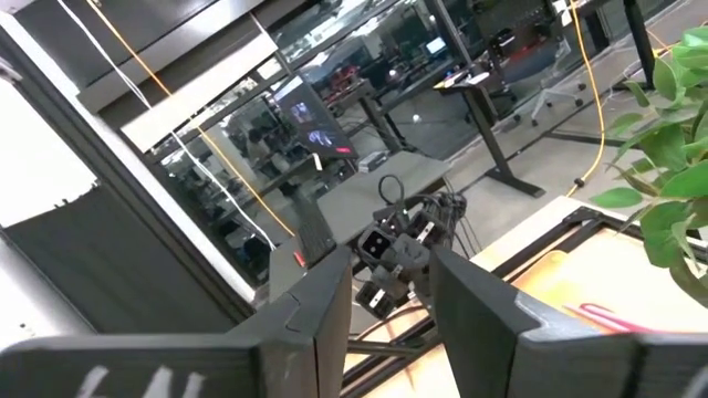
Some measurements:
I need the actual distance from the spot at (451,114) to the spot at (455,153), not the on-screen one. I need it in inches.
22.8
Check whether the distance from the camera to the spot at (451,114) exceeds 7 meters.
no
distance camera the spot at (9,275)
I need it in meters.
2.399
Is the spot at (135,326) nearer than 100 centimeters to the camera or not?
no
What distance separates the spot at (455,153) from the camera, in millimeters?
3906
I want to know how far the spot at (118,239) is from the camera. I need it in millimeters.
2756
